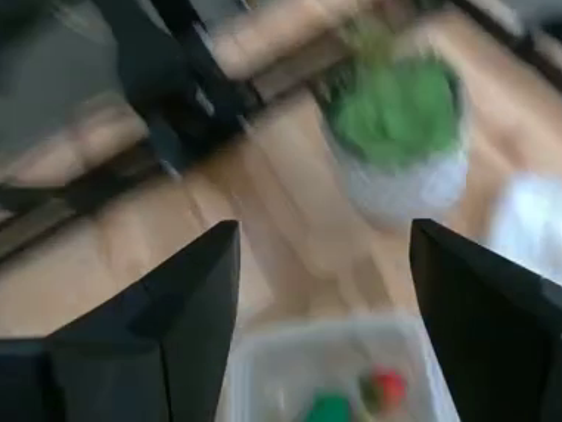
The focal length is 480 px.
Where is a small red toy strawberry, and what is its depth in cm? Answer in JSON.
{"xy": [384, 382], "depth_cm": 39.3}
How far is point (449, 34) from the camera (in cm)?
61.2
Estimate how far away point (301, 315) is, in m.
0.472
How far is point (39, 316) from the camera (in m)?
0.552
